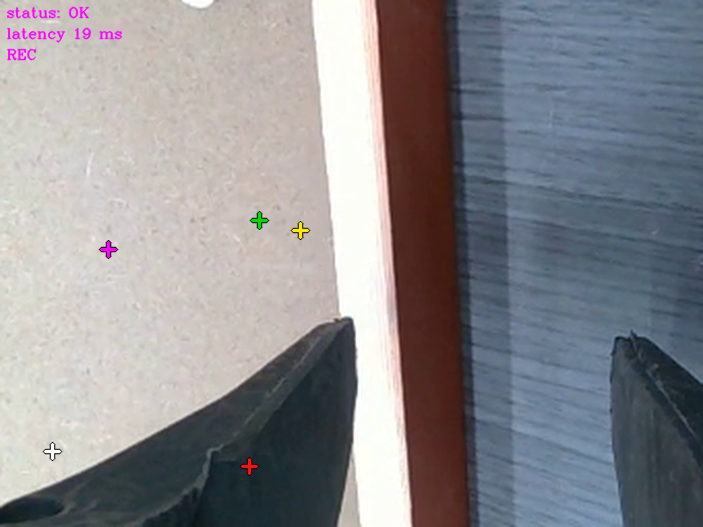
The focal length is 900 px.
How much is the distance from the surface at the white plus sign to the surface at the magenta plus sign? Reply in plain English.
Roughly 9.4 cm.
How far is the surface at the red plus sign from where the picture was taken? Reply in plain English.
The depth is 9.2 cm.
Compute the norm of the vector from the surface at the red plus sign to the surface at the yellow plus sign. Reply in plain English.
About 10.6 cm apart.
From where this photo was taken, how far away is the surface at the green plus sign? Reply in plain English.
Depth: 20.3 cm.
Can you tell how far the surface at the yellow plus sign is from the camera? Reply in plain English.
Approximately 19.5 cm.
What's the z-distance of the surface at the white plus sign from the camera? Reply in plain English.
About 30.9 cm from the camera.
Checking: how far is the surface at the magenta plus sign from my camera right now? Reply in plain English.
Roughly 25.0 cm from the viewpoint.
